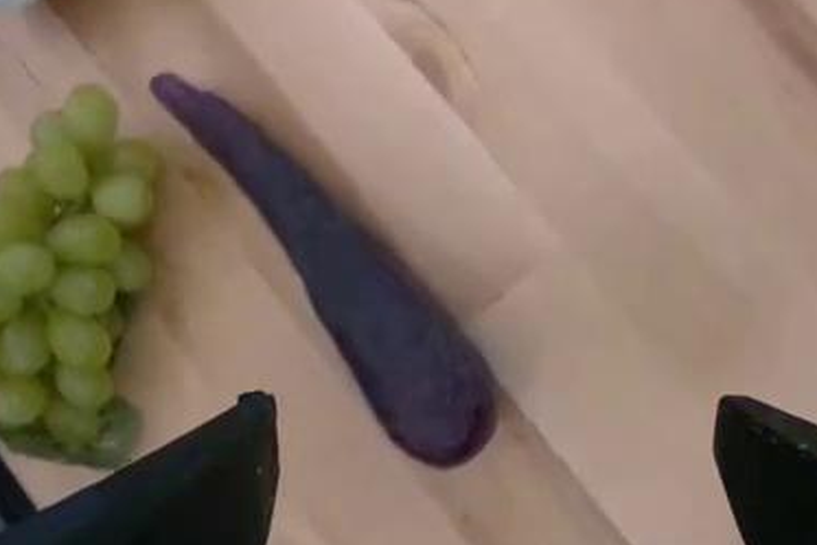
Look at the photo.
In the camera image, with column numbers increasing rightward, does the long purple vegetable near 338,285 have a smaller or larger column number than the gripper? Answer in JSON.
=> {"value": "smaller"}
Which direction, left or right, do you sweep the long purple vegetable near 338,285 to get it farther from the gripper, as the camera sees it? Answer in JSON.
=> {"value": "left"}
